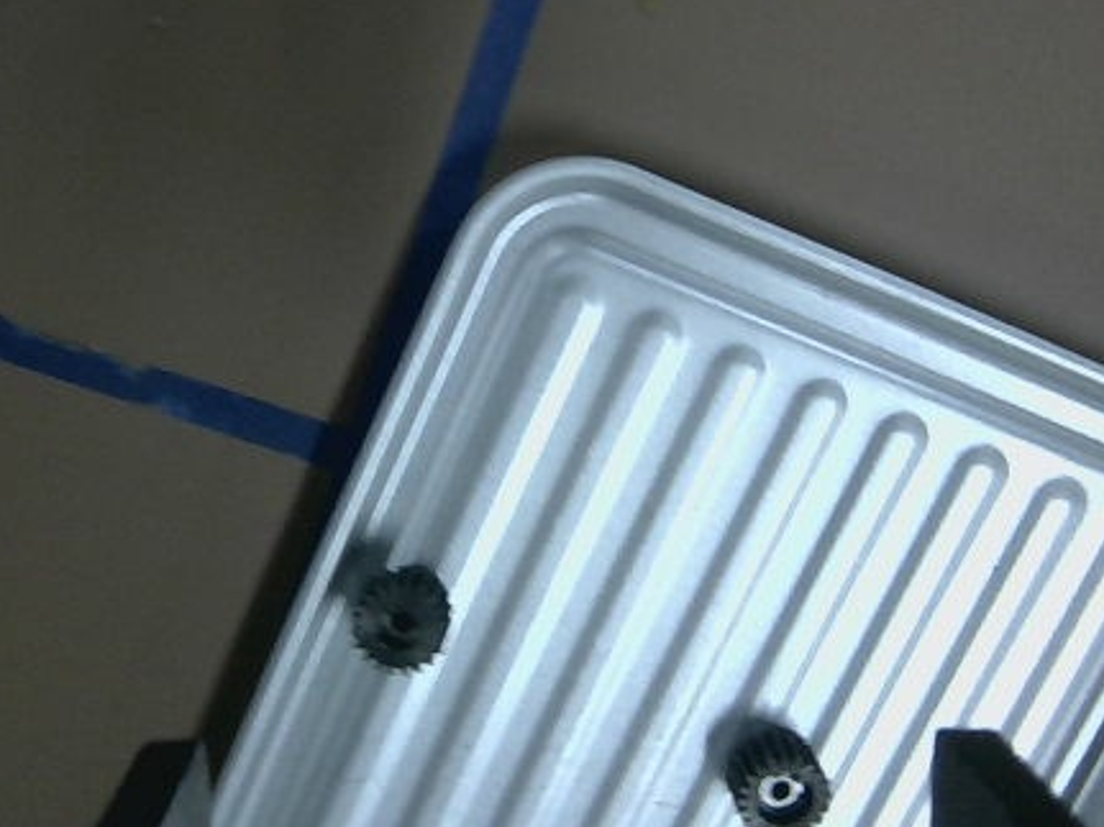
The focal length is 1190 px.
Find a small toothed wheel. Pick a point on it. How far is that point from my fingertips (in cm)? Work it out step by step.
Where the fingertips would meet: at (561, 764), depth ≈ 16.0 cm
Small toothed wheel: at (403, 610), depth ≈ 26.1 cm
Forward = object depth - fingertip depth = 26.1 - 16.0 = 10.1 cm
Right of the fingertips ≈ -2.7 cm
Down from the fingertips ≈ 0.3 cm
Distance = sqrt(forward^2 + right^2 + down^2) = sqrt(10.1^2 + (-2.7)^2 + 0.3^2) = 10.5 cm
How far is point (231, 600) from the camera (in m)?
0.27
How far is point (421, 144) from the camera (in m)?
0.26
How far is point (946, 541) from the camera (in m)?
0.27
